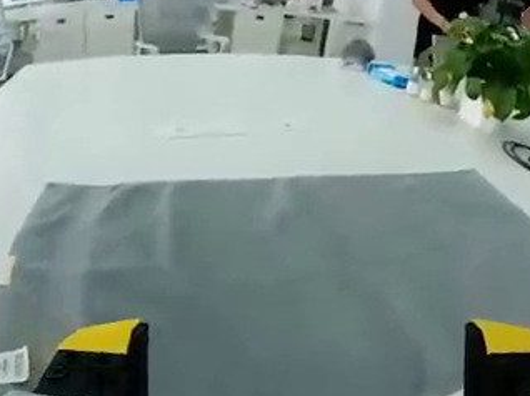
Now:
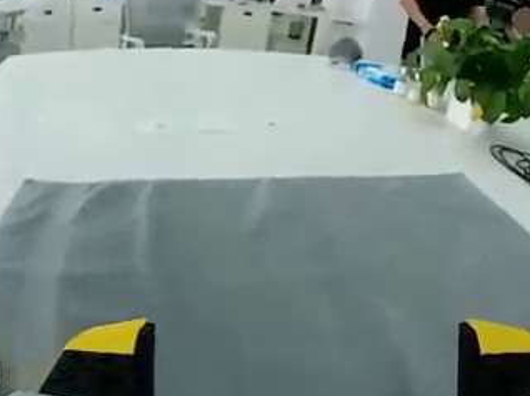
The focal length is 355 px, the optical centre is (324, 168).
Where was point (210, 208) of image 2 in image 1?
[229, 208]
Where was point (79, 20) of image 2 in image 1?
[92, 28]
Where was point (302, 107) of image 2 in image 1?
[316, 109]
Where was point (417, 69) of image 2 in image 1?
[429, 68]
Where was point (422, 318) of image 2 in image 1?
[435, 311]
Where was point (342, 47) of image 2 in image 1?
[354, 48]
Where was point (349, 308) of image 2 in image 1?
[363, 301]
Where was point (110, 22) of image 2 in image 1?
[123, 29]
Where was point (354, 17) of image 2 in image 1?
[365, 18]
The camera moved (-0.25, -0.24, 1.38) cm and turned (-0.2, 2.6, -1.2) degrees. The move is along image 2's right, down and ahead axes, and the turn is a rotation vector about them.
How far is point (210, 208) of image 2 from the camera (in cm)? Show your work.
In image 1: (229, 208)
Lens distortion: small
With the camera's turn undone = (229, 208) rotated by (0.2, -2.6, 1.2) degrees = (211, 205)
Parallax in y = 205 - 208 = -3 px, too small to triangulate
Depth ≈ 39.9 cm
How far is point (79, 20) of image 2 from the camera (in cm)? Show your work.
In image 1: (92, 28)
Lens distortion: too large to triangulate
Depth ≈ 203.2 cm
